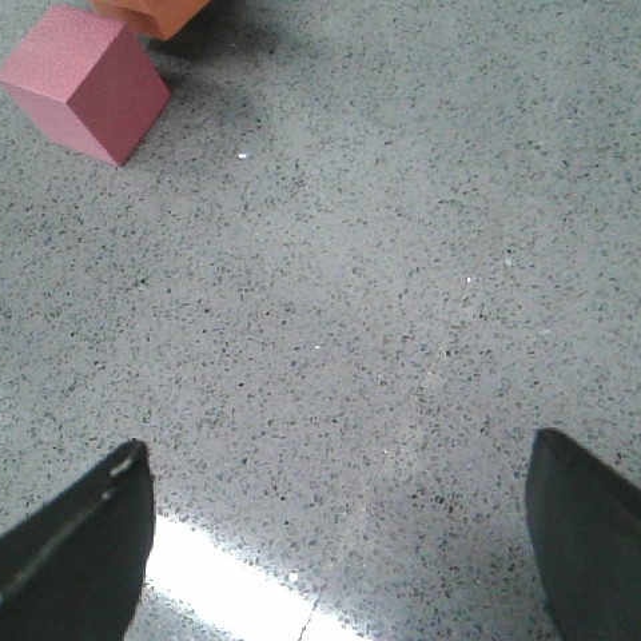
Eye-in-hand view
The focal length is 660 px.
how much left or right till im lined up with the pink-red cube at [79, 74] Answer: Left by 15 cm.
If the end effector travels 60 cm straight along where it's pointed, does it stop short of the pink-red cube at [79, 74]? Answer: No.
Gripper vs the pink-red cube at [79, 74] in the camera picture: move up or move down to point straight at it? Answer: Up.
